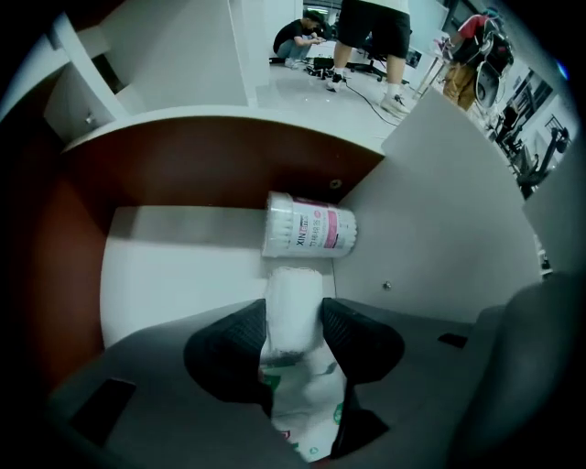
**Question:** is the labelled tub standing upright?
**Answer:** no, it's on its side

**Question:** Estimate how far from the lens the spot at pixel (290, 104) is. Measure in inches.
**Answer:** 31.5 inches

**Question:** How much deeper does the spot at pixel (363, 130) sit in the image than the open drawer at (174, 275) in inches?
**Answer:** 21.6 inches

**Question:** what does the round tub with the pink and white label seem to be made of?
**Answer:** clear plastic

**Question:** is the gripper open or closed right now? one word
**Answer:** closed

